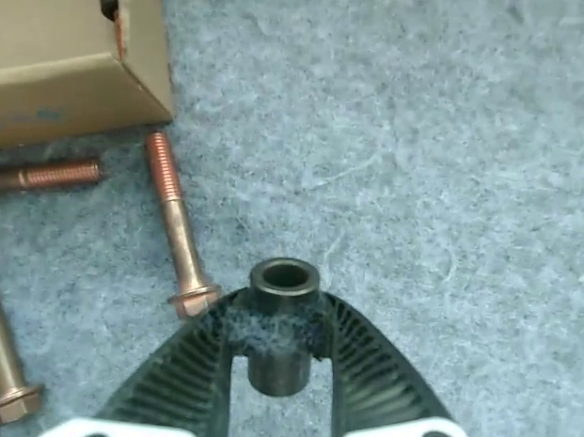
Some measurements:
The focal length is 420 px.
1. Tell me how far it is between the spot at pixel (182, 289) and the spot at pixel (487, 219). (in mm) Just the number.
123
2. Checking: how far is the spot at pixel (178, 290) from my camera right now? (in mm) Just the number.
174
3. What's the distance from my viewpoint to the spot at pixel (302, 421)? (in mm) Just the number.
165
